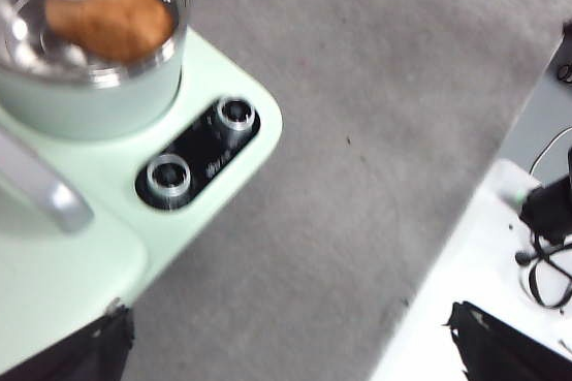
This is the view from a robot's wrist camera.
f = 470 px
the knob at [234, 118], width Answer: About 33 mm, judging by the image.
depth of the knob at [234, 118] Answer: Roughly 404 mm from the viewpoint.
